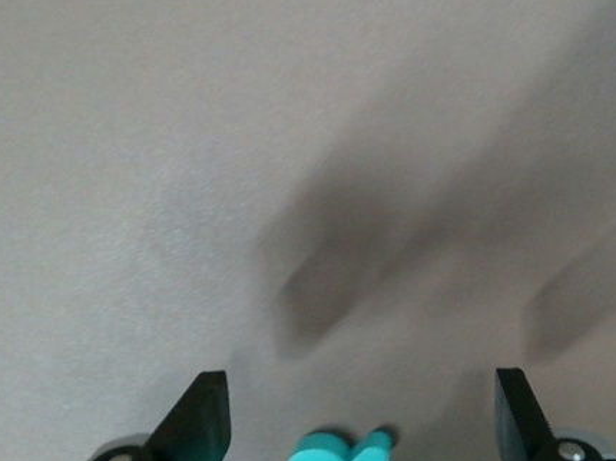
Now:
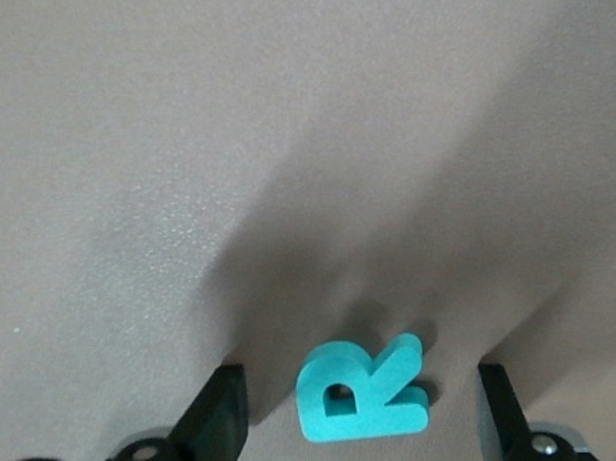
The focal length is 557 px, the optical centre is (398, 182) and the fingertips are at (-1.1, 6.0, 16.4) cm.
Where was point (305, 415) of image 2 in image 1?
out of view
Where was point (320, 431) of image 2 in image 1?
out of view
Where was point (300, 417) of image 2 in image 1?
out of view
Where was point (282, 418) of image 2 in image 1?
out of view
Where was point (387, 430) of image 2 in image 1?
out of view
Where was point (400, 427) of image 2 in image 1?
out of view
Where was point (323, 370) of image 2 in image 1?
[307, 459]
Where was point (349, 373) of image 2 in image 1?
out of view
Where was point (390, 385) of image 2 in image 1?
out of view
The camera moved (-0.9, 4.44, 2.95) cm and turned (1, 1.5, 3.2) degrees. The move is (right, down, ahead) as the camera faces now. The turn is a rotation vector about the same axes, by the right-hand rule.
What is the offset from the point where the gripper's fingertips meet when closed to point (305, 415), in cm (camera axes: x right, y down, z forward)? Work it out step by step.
Match in image 1: out of view, so can't triangulate
Depth ≈ 14.8 cm
Right of the camera = (x - centre x) × depth / focal length = (305 - 398) × 14.8 / 557 = -2.5 cm
Down from the camera = (y - centre y) × depth / focal length = (415 - 182) × 14.8 / 557 = 6.2 cm
From the fingertips = (right, down, depth) - fingertips = (-2.5, 6.2, 14.8) - (-1.1, 6.0, 16.4) = (-1.4, 0.2, -1.6) cm
Between the fingers? yes
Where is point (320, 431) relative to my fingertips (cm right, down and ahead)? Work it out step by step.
Match in image 1: out of view, so can't triangulate
Depth ≈ 14.9 cm
Right of the camera = (x - centre x) × depth / focal length = (320 - 398) × 14.9 / 557 = -2.1 cm
Down from the camera = (y - centre y) × depth / focal length = (431 - 182) × 14.9 / 557 = 6.7 cm
From the fingertips = (right, down, depth) - fingertips = (-2.1, 6.7, 14.9) - (-1.1, 6.0, 16.4) = (-1.0, 0.7, -1.5) cm
Between the fingers? yes
